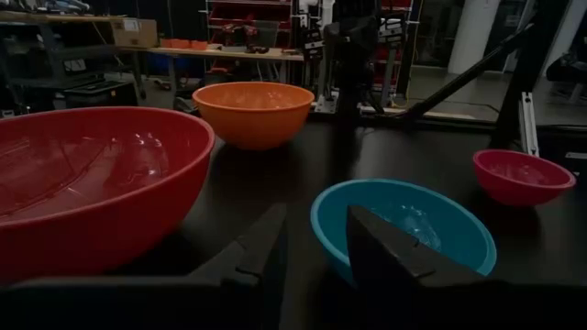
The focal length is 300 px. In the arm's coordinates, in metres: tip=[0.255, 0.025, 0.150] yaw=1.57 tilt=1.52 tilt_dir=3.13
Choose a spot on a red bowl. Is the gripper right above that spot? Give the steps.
Red bowl: pixel (105, 165)
Spot straight below the gripper: below the image
Error right in the image ≈ -0.243 m
Error up in the image ≈ 0.246 m
Image right, in the arm's axes = (cos(yaw), sin(yaw)) = (cos(1.57), sin(1.57)) = (0.001, 1.000)
Image up, in the arm's axes = (-sin(yaw), cos(yaw)) = (-1.000, 0.001)
Move = error right · image right + error up · image up = -0.243 · (0.001, 1.000) + 0.246 · (-1.000, 0.001) = (-0.246, -0.243) m
Goal = tip + move = (0.255, 0.025) + (-0.246, -0.243) = (0.009, -0.218) m
Distance to move = √((-0.246)² + (-0.243)²) = 0.346 m
Lined up (within 0.02 m)? 0.346 ≥ 0.02, so no
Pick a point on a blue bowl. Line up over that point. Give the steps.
Blue bowl: pixel (415, 207)
Spot straight below the gripper: below the image
Error right in the image ≈ 0.120 m
Error up in the image ≈ 0.176 m
Image right, in the arm's axes = (cos(yaw), sin(yaw)) = (cos(1.57), sin(1.57)) = (0.001, 1.000)
Image up, in the arm's axes = (-sin(yaw), cos(yaw)) = (-1.000, 0.001)
Move = error right · image right + error up · image up = 0.120 · (0.001, 1.000) + 0.176 · (-1.000, 0.001) = (-0.176, 0.120) m
Goal = tip + move = (0.255, 0.025) + (-0.176, 0.120) = (0.079, 0.145) m
Distance to move = √((-0.176)² + 0.120²) = 0.213 m
Already lined up (within 0.02 m)? 0.213 ≥ 0.02, so no
